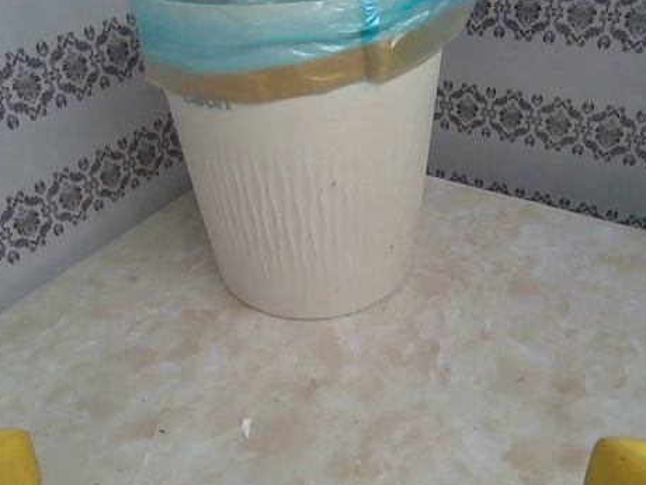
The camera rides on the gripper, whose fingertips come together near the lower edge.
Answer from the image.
Move the end effector until it points at the light blue liner near (x=287, y=23) — how far in each direction, sideways and vertical?
=> left: 1.6 cm / up: 5.3 cm
Sideways adjustment for the bin near (x=308, y=200)?
=> left: 0.2 cm
How far must the jaws travel forward to reach the level of the bin near (x=308, y=200)?
=> about 36.0 cm
Along the direction of approach, how far does the light blue liner near (x=287, y=23) lie ahead of the tips?
=> about 32.1 cm
